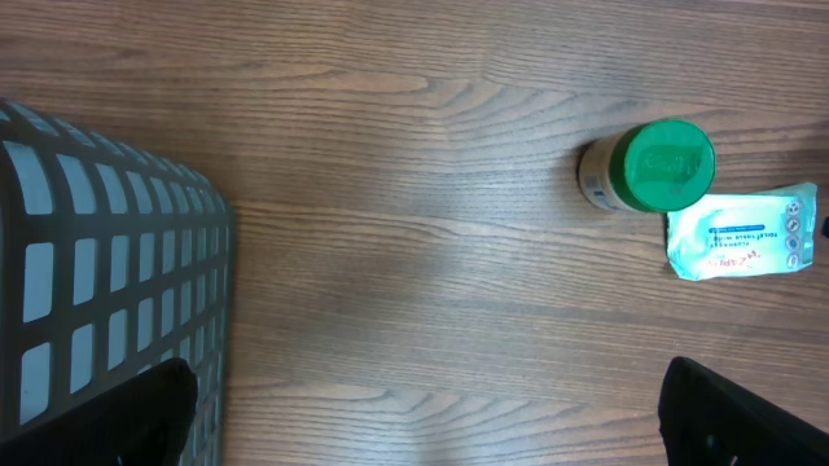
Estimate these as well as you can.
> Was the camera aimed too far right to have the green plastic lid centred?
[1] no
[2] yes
[1] no
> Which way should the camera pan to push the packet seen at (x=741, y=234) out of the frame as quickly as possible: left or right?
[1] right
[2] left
[2] left
